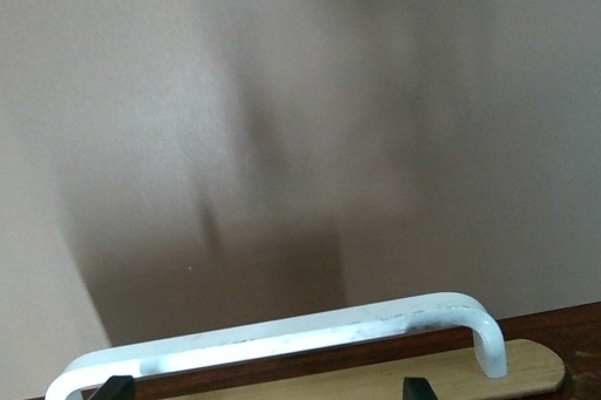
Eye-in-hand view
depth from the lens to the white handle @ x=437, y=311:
0.160 metres.
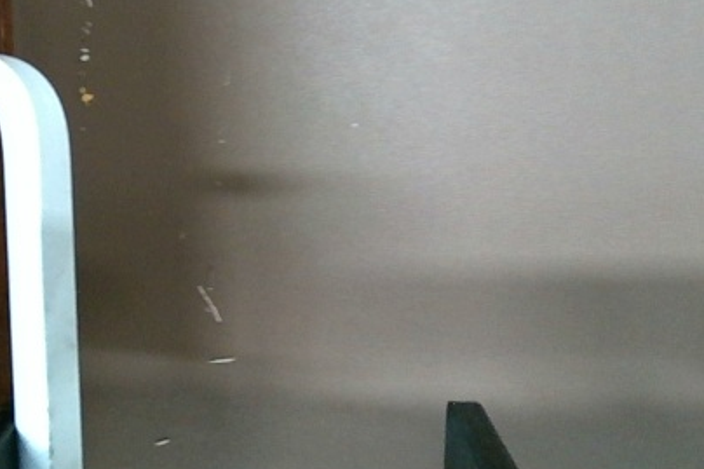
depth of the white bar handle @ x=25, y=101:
0.131 metres.
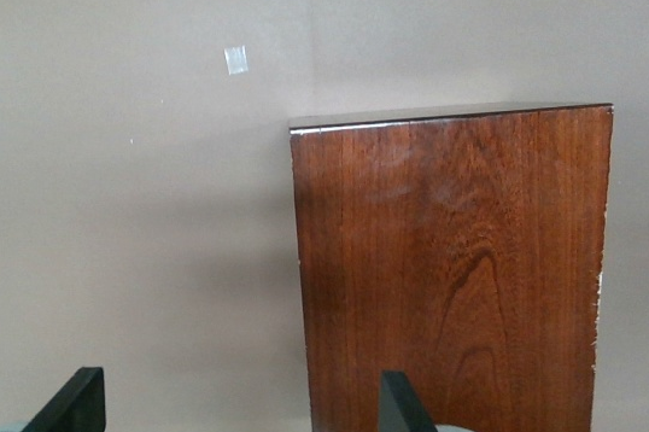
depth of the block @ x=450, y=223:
0.386 metres.
